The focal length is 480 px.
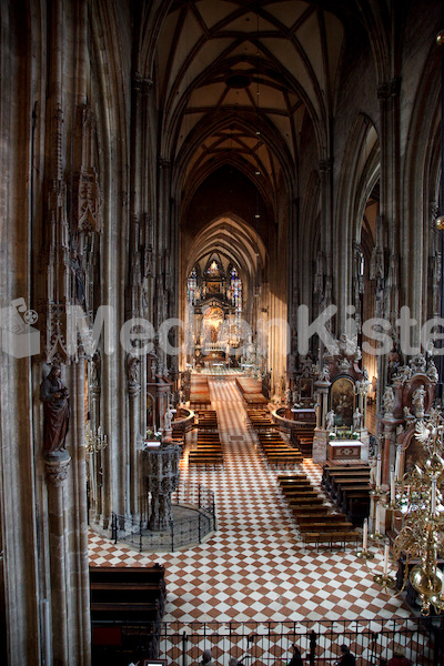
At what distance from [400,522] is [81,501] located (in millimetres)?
9392

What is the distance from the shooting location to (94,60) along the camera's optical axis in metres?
12.8

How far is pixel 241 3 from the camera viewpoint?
2062 cm

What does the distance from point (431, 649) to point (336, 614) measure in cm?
182

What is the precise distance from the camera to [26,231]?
694 centimetres

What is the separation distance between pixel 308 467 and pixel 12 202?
17.3 metres

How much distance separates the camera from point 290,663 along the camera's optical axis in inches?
293

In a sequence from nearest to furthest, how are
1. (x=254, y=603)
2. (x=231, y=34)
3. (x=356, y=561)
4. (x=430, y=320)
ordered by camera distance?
1. (x=254, y=603)
2. (x=356, y=561)
3. (x=430, y=320)
4. (x=231, y=34)

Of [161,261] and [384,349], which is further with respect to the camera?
[161,261]

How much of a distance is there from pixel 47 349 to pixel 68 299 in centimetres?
79

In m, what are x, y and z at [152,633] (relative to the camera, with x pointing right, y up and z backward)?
(-1.22, -5.27, -8.50)

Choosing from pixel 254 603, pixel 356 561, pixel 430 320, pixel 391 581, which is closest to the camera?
pixel 391 581

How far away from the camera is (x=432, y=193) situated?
16.5 meters

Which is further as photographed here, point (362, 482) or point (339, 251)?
point (339, 251)

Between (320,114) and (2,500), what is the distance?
22.7 metres

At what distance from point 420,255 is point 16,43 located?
12570 millimetres

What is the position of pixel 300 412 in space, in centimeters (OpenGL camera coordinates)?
(439, -445, -2716)

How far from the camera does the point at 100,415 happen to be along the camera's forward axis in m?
13.1

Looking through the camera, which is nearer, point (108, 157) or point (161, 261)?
point (108, 157)

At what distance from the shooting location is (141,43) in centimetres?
1523

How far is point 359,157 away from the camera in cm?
2184

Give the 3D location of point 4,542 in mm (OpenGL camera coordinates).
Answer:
(-3019, -2911, -6742)

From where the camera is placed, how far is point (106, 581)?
400 inches
